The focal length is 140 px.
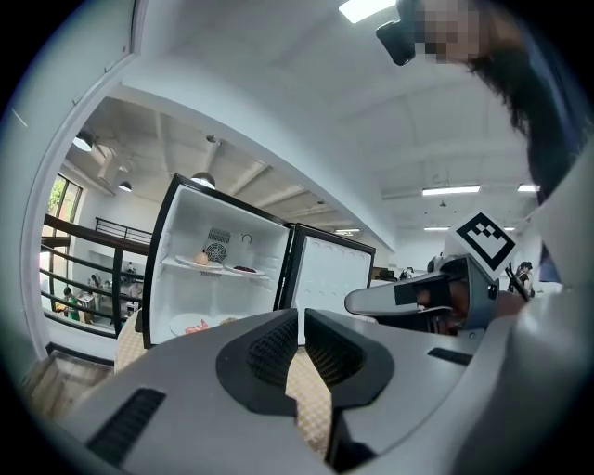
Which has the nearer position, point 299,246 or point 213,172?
point 299,246

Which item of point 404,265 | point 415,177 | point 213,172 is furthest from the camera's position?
point 404,265

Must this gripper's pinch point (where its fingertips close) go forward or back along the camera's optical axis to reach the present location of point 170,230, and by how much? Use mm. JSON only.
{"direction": "forward", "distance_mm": 181}

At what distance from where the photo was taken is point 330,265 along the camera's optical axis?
21.34 inches

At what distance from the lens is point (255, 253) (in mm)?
638

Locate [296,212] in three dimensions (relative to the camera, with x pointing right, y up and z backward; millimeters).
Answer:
(-90, 966, -5097)

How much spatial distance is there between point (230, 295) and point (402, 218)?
18.965 feet

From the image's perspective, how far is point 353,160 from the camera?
2647 millimetres

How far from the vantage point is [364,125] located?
2088 millimetres

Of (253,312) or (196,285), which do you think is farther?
(253,312)

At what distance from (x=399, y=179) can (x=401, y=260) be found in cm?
321.7

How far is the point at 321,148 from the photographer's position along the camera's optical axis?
1.956 metres

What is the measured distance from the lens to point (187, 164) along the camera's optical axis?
315.5 centimetres

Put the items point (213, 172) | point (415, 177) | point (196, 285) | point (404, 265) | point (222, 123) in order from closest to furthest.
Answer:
1. point (196, 285)
2. point (222, 123)
3. point (415, 177)
4. point (213, 172)
5. point (404, 265)

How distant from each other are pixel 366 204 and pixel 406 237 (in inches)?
135.64

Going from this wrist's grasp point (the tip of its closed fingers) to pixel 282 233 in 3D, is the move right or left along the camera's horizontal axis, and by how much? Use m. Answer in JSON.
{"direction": "left", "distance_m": 0.071}

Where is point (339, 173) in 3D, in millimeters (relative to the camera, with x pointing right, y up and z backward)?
(700, 1153, -2260)

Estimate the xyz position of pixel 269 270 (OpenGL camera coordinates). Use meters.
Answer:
(-0.114, -0.123, -0.533)

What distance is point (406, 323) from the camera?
0.420ft

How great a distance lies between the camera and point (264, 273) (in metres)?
0.549

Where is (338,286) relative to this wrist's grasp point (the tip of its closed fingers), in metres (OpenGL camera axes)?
(0.153, -0.141, -0.439)

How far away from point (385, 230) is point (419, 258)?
217.0 cm

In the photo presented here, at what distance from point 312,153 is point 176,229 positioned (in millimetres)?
1938

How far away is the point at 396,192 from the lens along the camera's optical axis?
11.462ft

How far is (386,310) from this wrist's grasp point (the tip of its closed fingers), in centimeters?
7.7

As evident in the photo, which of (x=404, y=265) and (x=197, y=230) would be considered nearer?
(x=197, y=230)

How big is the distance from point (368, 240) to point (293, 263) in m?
5.335
